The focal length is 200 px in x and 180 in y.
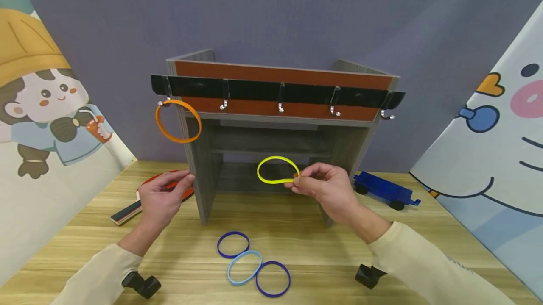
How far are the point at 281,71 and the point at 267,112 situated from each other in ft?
0.220

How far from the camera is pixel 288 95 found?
292 mm

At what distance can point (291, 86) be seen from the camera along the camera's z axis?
0.922ft

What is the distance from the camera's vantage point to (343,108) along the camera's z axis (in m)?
0.305

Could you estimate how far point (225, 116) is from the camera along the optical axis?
303 millimetres

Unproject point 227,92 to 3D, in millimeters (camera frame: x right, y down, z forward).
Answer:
(-60, -96, 280)

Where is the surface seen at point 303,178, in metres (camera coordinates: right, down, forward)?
(0.056, 0.047, 0.323)

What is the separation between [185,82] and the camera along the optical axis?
10.89 inches

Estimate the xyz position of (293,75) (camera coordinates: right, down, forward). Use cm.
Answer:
(3.3, -11.7, 27.0)

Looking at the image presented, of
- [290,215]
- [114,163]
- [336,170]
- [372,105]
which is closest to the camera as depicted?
[372,105]

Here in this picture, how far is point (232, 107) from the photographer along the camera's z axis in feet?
0.975

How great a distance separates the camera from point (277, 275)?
39.2 centimetres

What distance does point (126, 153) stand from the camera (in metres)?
0.660

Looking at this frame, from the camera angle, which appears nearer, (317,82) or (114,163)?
(317,82)

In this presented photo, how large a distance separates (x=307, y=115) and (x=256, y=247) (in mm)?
337

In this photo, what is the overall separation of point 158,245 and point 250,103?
39.5 cm

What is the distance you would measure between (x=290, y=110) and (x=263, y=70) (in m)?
0.075

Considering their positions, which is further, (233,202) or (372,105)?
(233,202)

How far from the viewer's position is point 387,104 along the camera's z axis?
29.8 centimetres

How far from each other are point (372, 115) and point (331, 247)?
1.114 feet

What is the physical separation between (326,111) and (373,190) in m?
0.431

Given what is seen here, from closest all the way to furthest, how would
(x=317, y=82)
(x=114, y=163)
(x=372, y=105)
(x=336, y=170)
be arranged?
(x=317, y=82) < (x=372, y=105) < (x=336, y=170) < (x=114, y=163)
